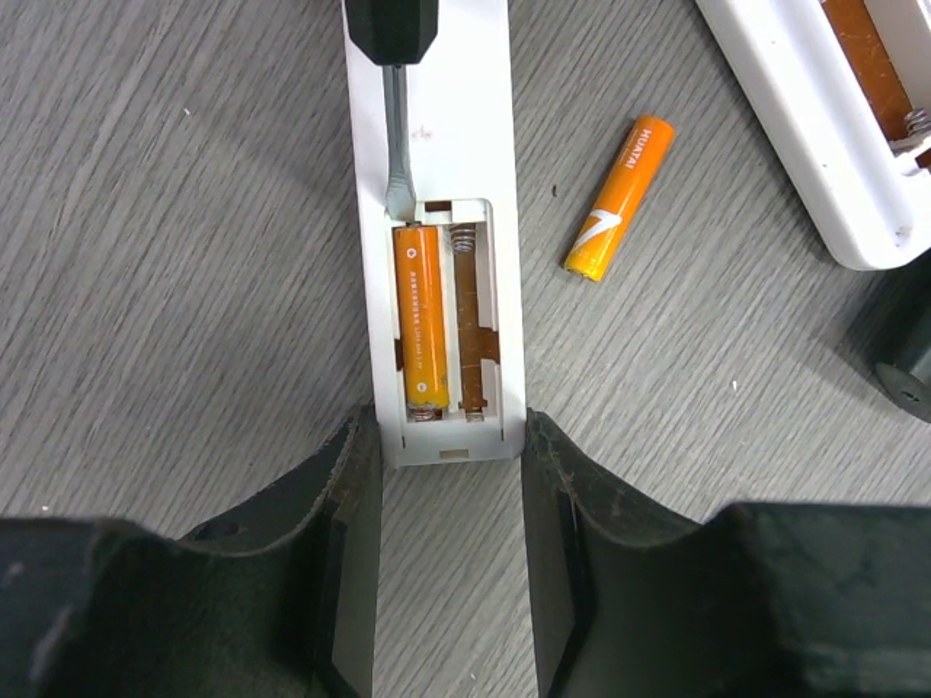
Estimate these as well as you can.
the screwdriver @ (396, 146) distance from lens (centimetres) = 10.9
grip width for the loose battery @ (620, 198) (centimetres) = 1.0
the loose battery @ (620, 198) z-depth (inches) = 5.6
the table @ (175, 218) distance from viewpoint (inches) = 5.4
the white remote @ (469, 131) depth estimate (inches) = 4.8
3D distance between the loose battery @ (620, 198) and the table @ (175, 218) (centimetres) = 10.9
